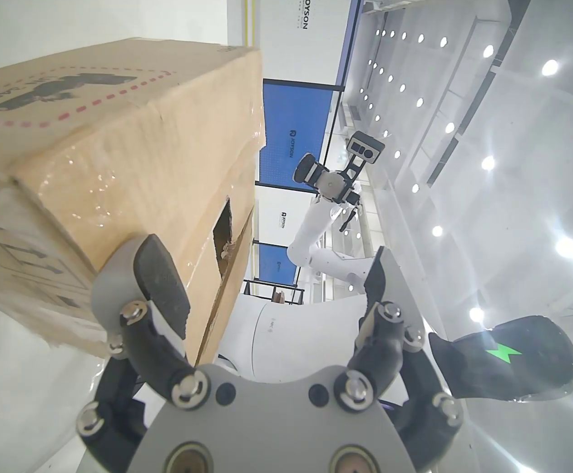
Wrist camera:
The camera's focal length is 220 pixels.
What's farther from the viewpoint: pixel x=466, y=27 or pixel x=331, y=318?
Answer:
Pixel x=466, y=27.
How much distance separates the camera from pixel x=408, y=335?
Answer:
8 cm.
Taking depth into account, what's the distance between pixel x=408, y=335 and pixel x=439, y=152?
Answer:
681 cm.
